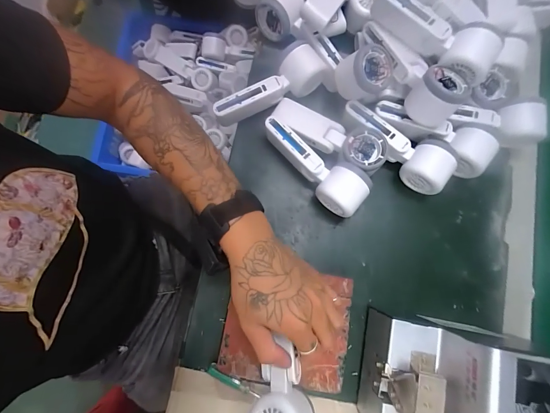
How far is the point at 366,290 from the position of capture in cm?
38.7

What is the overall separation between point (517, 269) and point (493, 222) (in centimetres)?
7.0

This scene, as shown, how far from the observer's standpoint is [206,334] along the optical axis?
1.227 ft

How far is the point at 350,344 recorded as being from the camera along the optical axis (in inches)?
14.79

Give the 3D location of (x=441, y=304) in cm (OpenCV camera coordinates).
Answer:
(22.1, 13.0, 38.4)

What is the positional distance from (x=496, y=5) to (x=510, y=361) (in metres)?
0.437

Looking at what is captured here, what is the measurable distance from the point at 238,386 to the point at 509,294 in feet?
1.231

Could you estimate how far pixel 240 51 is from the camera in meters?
0.706

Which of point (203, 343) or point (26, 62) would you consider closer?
point (26, 62)

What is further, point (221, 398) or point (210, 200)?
point (221, 398)

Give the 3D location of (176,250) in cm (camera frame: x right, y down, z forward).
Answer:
(-18.5, 8.3, 54.3)

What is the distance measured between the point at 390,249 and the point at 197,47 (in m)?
0.683

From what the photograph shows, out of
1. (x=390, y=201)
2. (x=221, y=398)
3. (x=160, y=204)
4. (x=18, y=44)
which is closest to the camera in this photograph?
(x=18, y=44)

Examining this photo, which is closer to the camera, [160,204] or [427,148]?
[427,148]

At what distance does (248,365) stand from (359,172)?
0.266m

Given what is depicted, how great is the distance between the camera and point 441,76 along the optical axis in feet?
1.141

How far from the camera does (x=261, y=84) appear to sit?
392mm

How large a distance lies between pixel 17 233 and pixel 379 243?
1.288 feet

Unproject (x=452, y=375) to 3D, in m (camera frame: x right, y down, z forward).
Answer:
(0.177, 0.168, 0.287)

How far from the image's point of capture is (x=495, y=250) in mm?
399

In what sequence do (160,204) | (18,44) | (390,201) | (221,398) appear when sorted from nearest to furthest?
(18,44)
(221,398)
(390,201)
(160,204)

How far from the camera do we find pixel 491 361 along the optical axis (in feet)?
0.788

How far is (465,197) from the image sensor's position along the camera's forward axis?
1.350 ft
